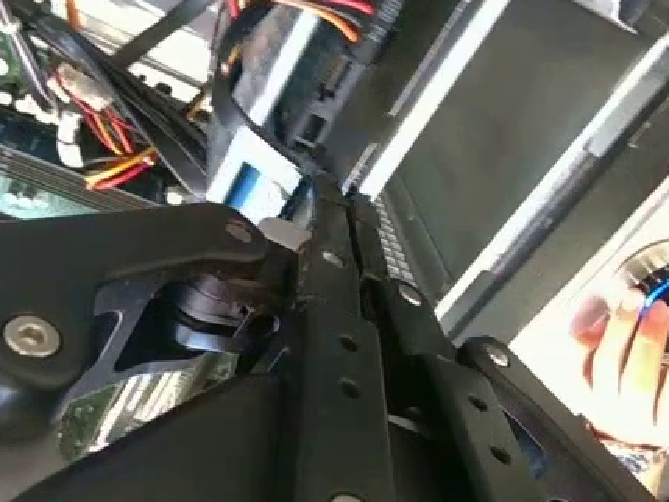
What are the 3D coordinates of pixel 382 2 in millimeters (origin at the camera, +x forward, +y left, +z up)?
(148, -11, 59)

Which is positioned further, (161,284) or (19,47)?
(19,47)

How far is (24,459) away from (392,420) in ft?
0.166

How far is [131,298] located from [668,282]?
1.323 feet

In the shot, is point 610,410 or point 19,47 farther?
point 610,410

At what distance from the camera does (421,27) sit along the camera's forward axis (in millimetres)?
161

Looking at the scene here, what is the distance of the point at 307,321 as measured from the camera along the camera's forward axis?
0.090 m

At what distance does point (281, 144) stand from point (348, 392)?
0.341 ft

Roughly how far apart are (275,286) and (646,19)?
0.113 metres

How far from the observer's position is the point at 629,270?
42.7 centimetres

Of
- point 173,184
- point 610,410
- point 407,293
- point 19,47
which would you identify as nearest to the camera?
point 407,293

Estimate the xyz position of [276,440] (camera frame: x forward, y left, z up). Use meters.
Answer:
(0.075, 0.007, -0.023)

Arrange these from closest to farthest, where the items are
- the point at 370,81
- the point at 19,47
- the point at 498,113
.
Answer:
the point at 370,81, the point at 19,47, the point at 498,113

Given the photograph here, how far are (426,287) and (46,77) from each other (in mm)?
172

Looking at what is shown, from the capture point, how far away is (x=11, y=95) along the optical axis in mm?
277

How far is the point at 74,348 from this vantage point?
70mm

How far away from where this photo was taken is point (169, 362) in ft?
0.344

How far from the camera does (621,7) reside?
0.159m

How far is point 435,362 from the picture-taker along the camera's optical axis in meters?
0.099

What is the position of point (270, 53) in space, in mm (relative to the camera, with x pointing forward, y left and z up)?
(181, 19, 58)

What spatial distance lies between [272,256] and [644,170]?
0.364ft

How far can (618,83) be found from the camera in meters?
0.174

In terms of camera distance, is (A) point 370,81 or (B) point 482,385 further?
(A) point 370,81
